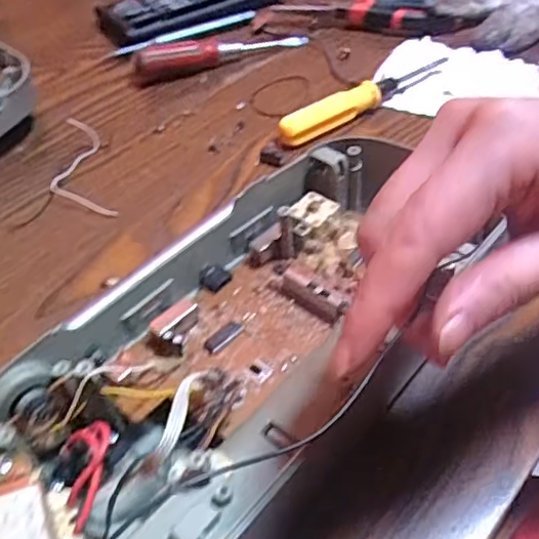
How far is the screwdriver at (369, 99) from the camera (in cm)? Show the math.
Edges: (277, 139), (447, 56)
Physical size across the line of sight ≈ 14.3 cm
Apparent size = √((447 - 277)² + (139 - 56)²) = 189 px
Focal length ≈ 630 px
Distance from the camera = focal length · physical size / apparent size = 630 · 14.3 / 189 = 47.7 cm
